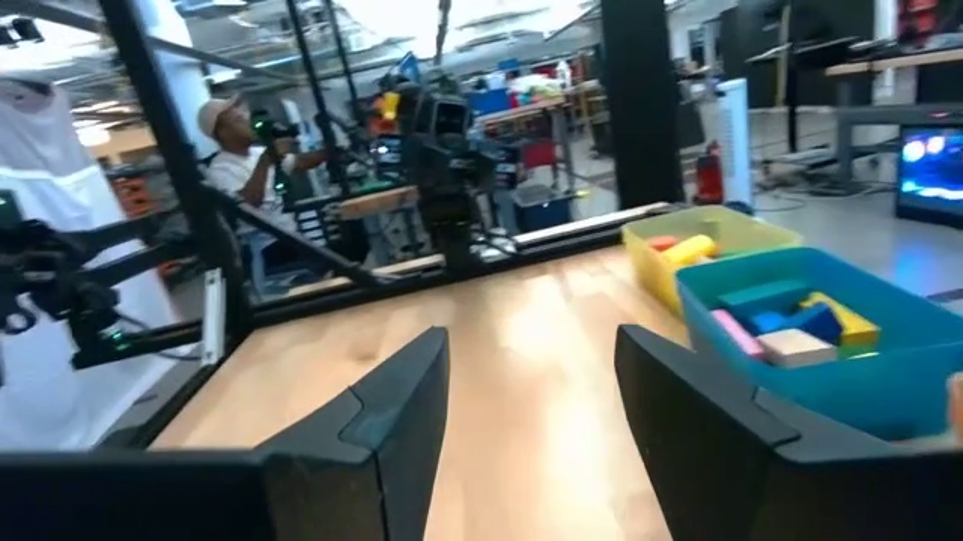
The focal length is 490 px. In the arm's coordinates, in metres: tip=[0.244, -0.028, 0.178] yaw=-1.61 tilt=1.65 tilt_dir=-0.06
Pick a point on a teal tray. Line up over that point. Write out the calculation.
Teal tray: pixel (814, 338)
Where the gripper would land: below the image
Gap right in the image ≈ 0.193 m
Gap up in the image ≈ 0.200 m
Image right, in the arm's axes = (cos(yaw), sin(yaw)) = (cos(-1.61), sin(-1.61)) = (-0.039, -0.999)
Image up, in the arm's axes = (-sin(yaw), cos(yaw)) = (0.999, -0.039)
Move = gap right * image right + gap up * image up = 0.193 * (-0.039, -0.999) + 0.200 * (0.999, -0.039) = (0.192, -0.201) m
New position = tip + move = (0.244, -0.028) + (0.192, -0.201) = (0.436, -0.229) m
Distance to move = sqrt(0.192^2 + (-0.201)^2) = 0.278 m
Lined up before the move (within 0.02 m)? 0.278 >= 0.02, so no
